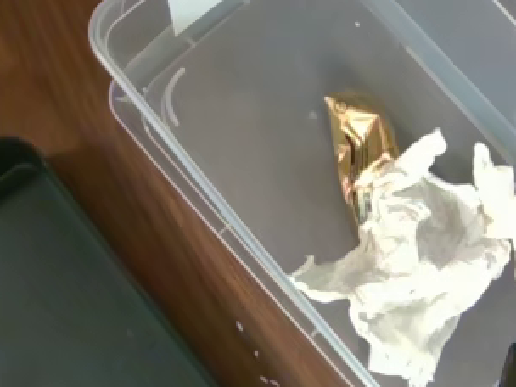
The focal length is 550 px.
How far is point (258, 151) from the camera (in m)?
0.359
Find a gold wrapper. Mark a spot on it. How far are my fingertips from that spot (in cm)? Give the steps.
Where the fingertips would meet: at (232, 376), depth ~ 9.5 cm
Gold wrapper: at (365, 146), depth ~ 33.4 cm
Ahead = object depth - fingertip depth = 33.4 - 9.5 = 23.9 cm
Right of the fingertips ~ 7.8 cm
Down from the fingertips ~ -5.5 cm
Total distance = sqrt(ahead**2 + right**2 + down**2) = sqrt(23.9**2 + 7.8**2 + (-5.5)**2) = 25.7 cm
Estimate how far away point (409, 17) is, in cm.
36.8
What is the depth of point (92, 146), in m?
0.353
